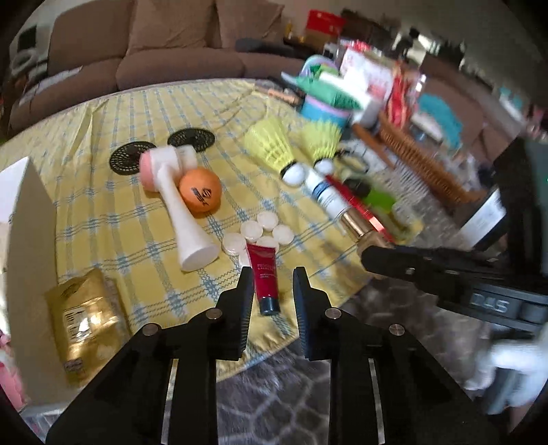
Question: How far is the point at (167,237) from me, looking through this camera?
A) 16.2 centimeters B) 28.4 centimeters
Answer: A

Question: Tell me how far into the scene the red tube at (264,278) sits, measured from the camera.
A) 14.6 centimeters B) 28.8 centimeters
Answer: A

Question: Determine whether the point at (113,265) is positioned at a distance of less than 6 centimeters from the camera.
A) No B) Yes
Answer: A

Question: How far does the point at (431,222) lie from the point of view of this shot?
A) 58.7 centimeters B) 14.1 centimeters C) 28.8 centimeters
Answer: C

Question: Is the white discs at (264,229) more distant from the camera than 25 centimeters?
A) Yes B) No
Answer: B

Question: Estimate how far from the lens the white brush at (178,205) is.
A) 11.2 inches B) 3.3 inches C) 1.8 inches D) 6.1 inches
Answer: D

